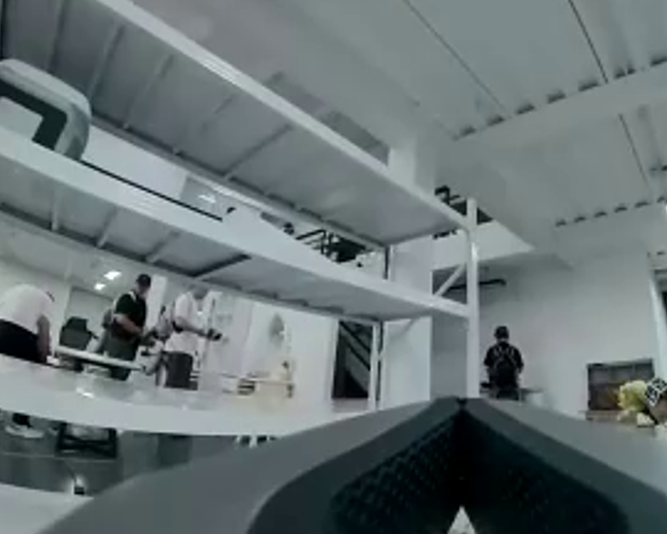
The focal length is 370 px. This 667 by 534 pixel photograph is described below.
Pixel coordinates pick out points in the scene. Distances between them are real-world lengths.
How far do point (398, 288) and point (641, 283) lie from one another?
4.067 metres

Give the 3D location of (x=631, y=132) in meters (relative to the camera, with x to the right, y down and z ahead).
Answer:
(2.079, -0.961, 1.966)

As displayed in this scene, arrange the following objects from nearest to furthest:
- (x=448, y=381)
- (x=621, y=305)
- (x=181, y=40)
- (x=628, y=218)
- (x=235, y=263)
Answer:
(x=181, y=40) → (x=235, y=263) → (x=628, y=218) → (x=621, y=305) → (x=448, y=381)

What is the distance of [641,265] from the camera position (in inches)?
137.32

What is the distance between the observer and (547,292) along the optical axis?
13.954 feet

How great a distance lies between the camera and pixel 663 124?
179.8 centimetres

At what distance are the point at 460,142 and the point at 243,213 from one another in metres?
4.403

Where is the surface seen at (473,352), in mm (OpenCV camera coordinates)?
(563, 370, 1466)

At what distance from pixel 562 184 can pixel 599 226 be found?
94.5cm

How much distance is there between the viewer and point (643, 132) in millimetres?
1934

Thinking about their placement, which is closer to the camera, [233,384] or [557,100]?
[557,100]

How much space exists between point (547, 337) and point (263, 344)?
3476 mm

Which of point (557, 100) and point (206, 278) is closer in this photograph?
point (206, 278)

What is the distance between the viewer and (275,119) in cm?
110.3

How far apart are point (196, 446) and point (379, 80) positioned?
361.2 centimetres

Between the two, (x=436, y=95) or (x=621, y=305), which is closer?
(x=436, y=95)

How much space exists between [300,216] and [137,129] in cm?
74.7

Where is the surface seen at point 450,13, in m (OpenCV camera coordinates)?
(0.519, -1.277, 1.549)

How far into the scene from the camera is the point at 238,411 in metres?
0.891

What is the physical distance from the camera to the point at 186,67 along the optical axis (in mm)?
948

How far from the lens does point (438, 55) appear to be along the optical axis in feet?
5.986

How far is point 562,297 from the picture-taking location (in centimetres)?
410.0

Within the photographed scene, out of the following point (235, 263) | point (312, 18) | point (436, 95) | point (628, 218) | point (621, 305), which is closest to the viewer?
point (235, 263)
